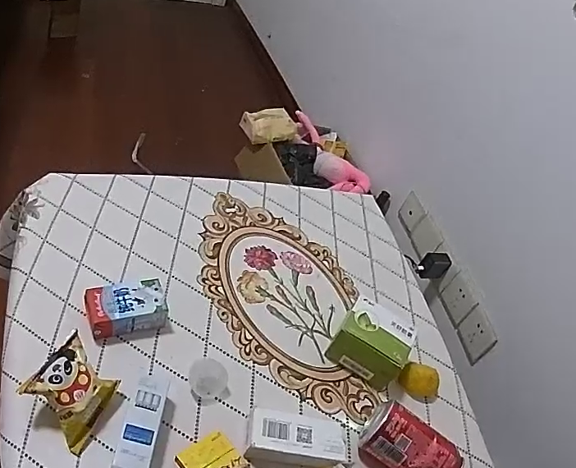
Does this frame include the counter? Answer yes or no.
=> Yes.
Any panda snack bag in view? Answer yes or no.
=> Yes.
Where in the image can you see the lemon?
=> (x=418, y=378)
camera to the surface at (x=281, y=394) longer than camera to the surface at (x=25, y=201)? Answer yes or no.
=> No.
